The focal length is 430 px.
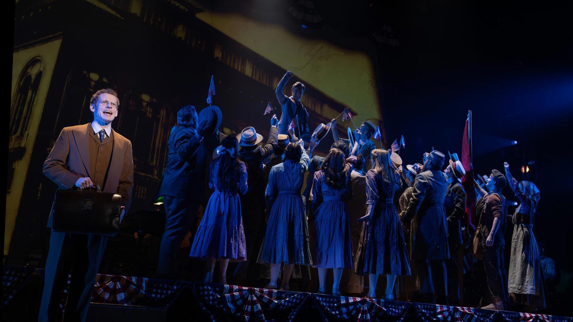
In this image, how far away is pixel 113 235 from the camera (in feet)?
11.0

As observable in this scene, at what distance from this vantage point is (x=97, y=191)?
3305mm

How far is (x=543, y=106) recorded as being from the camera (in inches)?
408

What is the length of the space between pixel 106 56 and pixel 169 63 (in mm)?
995

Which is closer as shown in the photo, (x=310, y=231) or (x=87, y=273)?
(x=87, y=273)

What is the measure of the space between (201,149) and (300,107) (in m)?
2.08

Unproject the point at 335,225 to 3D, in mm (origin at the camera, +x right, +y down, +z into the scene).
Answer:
(579, 754, 5074)

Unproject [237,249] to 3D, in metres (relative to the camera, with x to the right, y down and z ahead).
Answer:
(-0.54, 0.97, 4.71)

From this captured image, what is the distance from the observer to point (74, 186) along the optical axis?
11.2 feet

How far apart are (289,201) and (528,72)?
26.1 ft

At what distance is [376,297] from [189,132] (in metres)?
3.41

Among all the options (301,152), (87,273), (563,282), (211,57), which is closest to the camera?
(87,273)

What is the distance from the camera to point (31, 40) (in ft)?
20.3

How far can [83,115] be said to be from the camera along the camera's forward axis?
6.27 m

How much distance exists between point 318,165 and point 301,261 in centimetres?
150

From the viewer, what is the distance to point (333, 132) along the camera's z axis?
265 inches

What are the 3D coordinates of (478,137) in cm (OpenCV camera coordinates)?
(456, -56, 1027)

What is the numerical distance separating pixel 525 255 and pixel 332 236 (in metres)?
3.48

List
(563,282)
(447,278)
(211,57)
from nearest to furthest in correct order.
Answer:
1. (447,278)
2. (211,57)
3. (563,282)

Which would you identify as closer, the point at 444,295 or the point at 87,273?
the point at 87,273

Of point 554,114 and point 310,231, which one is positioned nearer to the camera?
point 310,231

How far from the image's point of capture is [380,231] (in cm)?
522

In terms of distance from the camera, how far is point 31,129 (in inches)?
237
